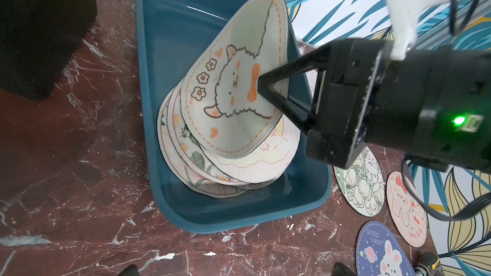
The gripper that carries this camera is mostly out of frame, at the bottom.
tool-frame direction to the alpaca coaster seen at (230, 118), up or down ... Up.
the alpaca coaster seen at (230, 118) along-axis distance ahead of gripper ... 17.7 cm.
